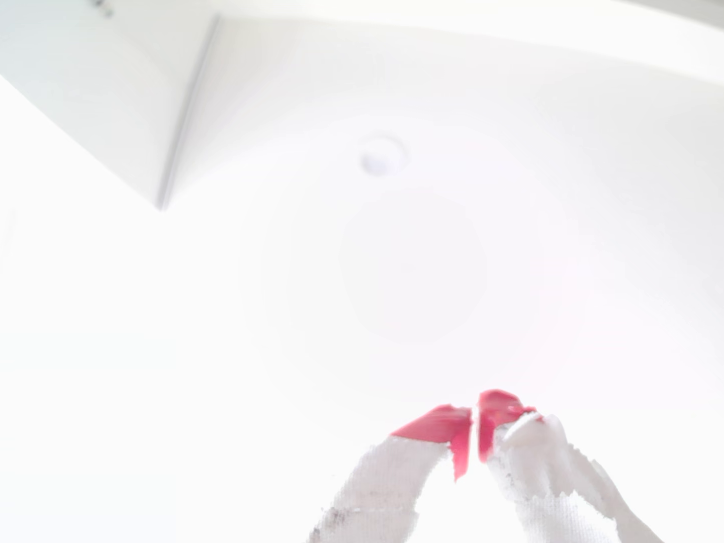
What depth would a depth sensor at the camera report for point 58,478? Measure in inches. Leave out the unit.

12.7

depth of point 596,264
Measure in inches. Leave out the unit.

13.3

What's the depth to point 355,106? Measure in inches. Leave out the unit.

14.5

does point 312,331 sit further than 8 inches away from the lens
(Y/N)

Y

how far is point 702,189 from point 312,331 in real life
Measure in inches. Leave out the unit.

10.2

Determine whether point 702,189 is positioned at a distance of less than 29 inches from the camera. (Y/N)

Y

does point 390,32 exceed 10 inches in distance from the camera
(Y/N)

Y

